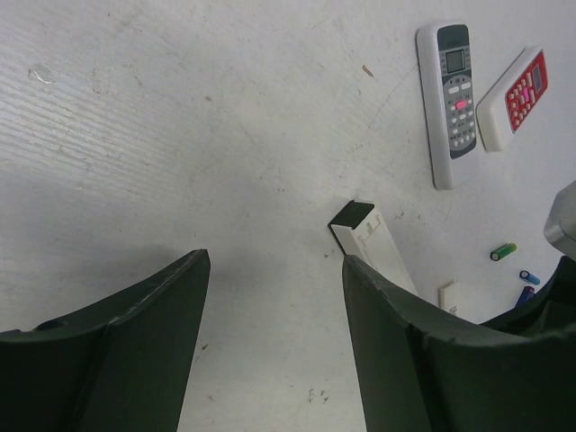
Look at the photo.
If the narrow white remote at (443, 42) were pushed to the right in the image, would it end up nearer the photo's centre? no
With a depth crop keeping only points farther than some threshold, which of the blue battery at (526, 276) or the narrow white remote at (443, 42) could be kept while the other is removed? the blue battery
Someone says the blue battery at (526, 276) is nearer to the camera than the narrow white remote at (443, 42). Are they right? no
If the camera wanted to lean toward the blue battery at (526, 276), which way would it lean, right or left? right
